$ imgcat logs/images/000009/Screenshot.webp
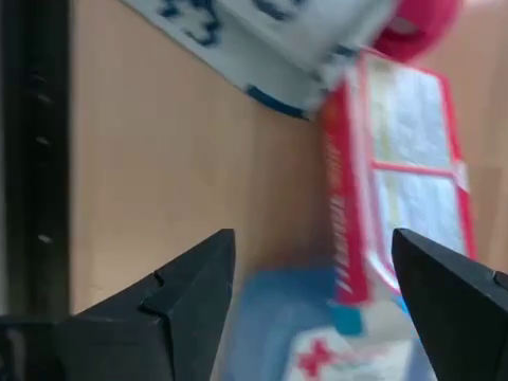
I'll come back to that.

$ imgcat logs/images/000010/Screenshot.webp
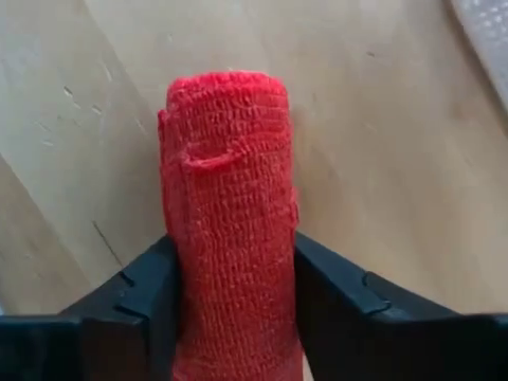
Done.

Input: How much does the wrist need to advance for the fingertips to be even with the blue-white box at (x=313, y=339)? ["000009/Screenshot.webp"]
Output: 0.015 m
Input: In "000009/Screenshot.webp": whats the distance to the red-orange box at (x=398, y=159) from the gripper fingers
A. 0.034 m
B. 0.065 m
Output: B. 0.065 m
